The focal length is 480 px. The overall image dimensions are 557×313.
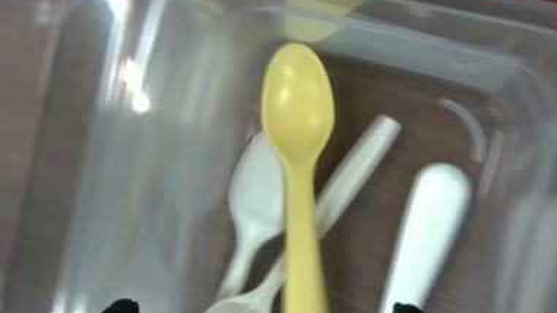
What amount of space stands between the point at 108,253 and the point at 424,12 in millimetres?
208

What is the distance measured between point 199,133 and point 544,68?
0.164 metres

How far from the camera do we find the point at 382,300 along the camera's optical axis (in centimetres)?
22.5

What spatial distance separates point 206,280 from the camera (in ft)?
0.820

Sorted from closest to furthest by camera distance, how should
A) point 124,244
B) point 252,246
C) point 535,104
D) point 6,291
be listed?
1. point 535,104
2. point 252,246
3. point 124,244
4. point 6,291

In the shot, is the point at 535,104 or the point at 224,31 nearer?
the point at 535,104

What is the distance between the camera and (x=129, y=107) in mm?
260

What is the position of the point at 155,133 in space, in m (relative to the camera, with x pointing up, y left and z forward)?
(0.012, 0.067, 0.256)

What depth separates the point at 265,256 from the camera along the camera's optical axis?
0.239 meters

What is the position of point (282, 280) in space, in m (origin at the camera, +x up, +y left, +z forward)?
(-0.061, -0.002, 0.235)

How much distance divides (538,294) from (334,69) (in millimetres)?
134

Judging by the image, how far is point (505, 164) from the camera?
0.210 meters

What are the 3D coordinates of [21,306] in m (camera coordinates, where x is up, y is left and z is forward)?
(-0.091, 0.157, 0.284)

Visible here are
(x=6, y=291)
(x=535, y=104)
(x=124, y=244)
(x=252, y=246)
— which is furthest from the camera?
(x=6, y=291)

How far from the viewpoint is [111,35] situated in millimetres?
262

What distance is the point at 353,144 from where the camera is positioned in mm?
227

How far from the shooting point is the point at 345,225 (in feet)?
0.751

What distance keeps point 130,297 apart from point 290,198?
11.7cm

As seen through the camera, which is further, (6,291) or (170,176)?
(6,291)

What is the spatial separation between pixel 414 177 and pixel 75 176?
0.613 feet

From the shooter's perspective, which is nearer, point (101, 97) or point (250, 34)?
point (250, 34)

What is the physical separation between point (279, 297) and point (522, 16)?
171 mm

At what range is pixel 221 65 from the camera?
0.802 ft
